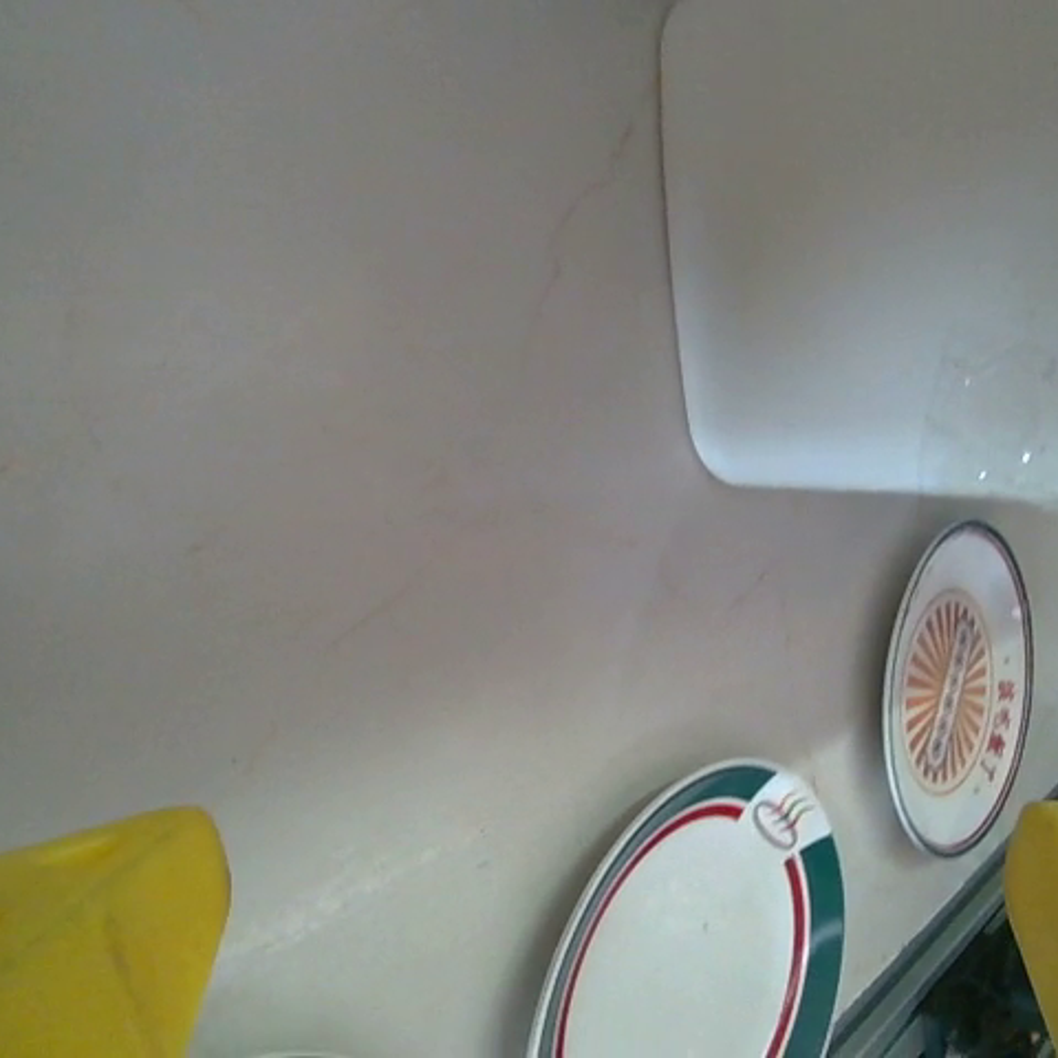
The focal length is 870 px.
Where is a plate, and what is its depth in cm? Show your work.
Location: (959, 655)
Opposite edges: (949, 854), (966, 522)
Apparent size = sqrt((966 - 949)**2 + (854 - 522)**2) = 332 px
Real size ~ 18.0 cm
Depth = focal length * real size / apparent size = 870 * 18.0 / 332 = 47.2 cm
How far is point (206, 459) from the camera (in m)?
0.207
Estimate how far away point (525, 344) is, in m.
0.274
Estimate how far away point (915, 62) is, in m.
0.234
